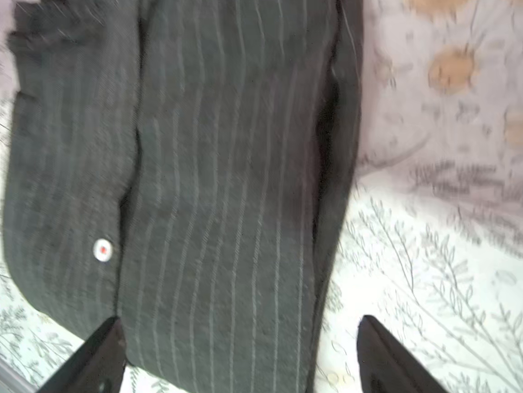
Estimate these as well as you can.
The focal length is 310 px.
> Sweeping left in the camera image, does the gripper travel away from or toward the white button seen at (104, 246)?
Toward
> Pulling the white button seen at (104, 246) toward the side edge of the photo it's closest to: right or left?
Left
